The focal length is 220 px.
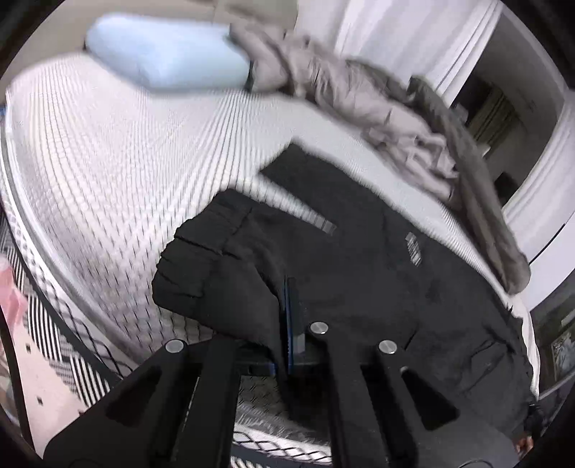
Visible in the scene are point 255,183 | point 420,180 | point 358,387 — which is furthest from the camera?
point 420,180

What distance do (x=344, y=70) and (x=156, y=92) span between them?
77.2cm

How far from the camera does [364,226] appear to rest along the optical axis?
0.30 metres

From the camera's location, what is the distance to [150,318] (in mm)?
129

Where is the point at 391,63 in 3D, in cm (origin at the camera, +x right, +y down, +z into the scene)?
(89.9, -139.8, 124.3)

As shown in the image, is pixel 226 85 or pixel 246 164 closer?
pixel 246 164

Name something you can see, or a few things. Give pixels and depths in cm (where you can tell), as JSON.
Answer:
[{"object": "black pants", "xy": [360, 259]}, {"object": "pillow", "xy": [169, 61], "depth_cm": 30.2}]

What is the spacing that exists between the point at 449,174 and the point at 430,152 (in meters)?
0.11

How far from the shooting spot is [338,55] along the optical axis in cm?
76.7

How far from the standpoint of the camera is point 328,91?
0.63 meters

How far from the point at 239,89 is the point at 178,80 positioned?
210 mm

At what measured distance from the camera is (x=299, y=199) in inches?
11.36

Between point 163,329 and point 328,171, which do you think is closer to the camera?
point 163,329

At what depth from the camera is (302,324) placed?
8.5 cm

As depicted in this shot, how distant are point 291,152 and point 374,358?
14.04 inches

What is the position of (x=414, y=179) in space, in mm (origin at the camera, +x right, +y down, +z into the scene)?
(454, -187, 647)

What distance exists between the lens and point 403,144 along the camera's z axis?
0.63 metres

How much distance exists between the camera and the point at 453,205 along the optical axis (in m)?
0.69
